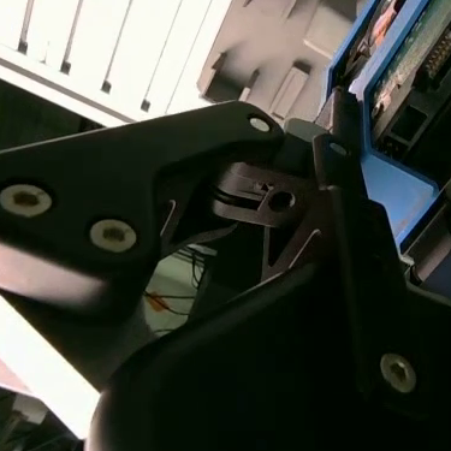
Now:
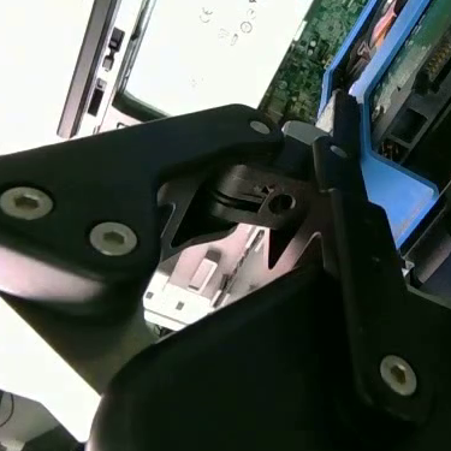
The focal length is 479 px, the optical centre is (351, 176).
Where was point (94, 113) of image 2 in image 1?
out of view
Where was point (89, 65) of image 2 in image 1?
out of view
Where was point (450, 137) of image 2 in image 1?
moved
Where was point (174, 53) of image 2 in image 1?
out of view
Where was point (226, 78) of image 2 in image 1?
out of view
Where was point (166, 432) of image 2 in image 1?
on the gripper
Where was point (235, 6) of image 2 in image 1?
out of view
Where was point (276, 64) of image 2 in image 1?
out of view
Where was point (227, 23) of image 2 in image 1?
out of view
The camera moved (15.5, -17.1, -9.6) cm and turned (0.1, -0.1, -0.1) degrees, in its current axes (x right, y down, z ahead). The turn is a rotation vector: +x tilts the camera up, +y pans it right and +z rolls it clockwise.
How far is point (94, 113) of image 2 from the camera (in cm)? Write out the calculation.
In image 1: out of view, so can't triangulate
Estimated depth ≈ 28.8 cm
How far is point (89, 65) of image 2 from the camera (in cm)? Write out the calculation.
In image 1: out of view, so can't triangulate
Estimated depth ≈ 26.8 cm
